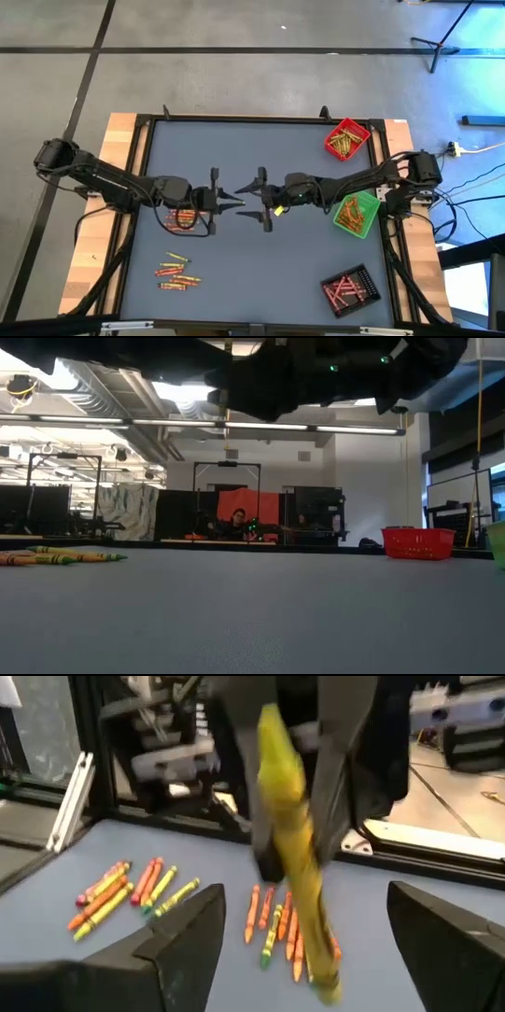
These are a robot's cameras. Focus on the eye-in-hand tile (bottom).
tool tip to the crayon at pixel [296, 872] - 3.3 centimetres
